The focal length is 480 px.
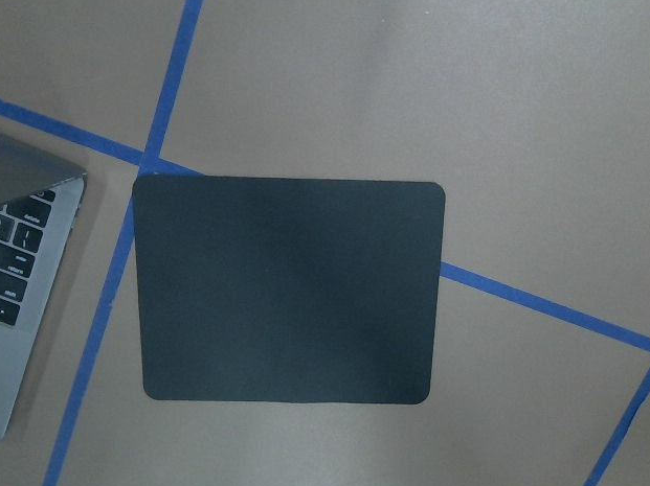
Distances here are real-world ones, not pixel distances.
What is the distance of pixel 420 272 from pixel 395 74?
0.134 m

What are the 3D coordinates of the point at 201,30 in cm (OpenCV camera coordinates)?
(-7.7, -13.3, 30.0)

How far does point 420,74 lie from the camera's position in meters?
0.309

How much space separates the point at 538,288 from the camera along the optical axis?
1.131ft

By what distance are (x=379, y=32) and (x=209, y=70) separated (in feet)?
0.360

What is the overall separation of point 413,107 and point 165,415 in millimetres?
283

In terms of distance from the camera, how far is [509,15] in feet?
0.991

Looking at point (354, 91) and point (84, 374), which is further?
point (84, 374)

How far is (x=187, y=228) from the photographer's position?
328 millimetres

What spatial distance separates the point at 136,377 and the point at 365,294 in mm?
178

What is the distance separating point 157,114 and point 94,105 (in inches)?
1.59

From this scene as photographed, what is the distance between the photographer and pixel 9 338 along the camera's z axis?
33.6 centimetres

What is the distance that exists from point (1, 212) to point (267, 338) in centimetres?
19.5

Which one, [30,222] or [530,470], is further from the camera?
[530,470]

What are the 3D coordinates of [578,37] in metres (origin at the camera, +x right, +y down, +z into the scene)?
(0.161, -0.131, 0.306)

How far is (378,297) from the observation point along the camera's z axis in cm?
34.2

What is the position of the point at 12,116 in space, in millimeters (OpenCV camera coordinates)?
(-202, -82, 309)

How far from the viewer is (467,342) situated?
0.352 meters

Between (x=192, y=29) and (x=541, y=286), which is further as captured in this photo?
(x=541, y=286)

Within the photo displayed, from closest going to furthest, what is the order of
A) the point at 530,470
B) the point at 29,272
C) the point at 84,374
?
the point at 29,272 → the point at 84,374 → the point at 530,470

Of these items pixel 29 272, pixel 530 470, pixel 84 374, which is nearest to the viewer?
pixel 29 272

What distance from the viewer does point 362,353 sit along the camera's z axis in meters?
0.352

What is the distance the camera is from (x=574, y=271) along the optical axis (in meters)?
0.342
